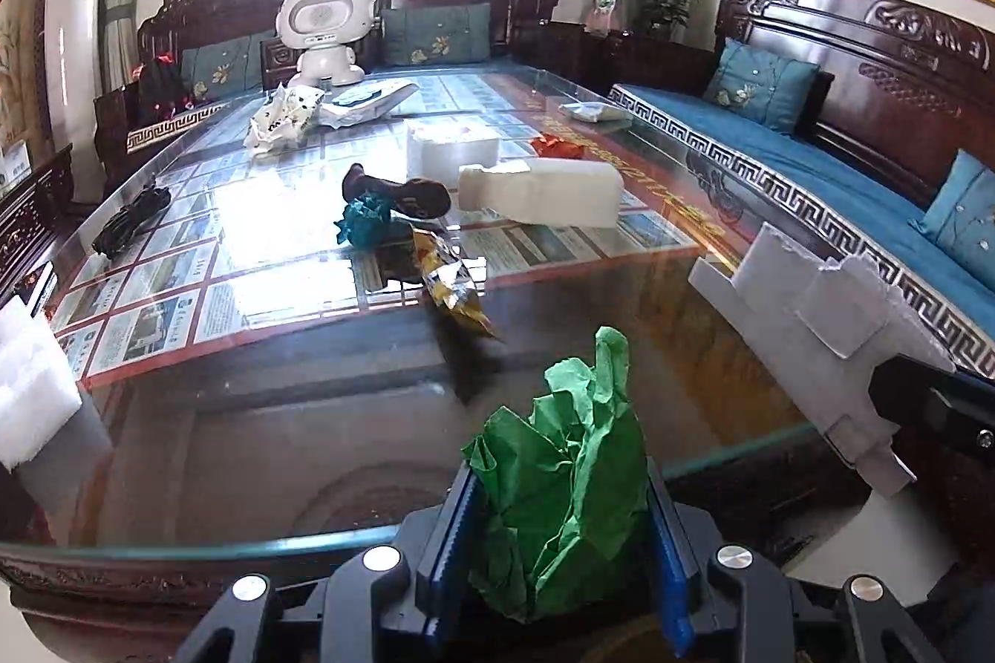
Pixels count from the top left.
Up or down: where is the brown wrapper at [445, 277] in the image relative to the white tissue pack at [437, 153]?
Down

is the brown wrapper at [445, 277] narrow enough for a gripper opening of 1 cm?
No

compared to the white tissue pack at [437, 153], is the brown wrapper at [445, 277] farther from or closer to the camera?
Closer

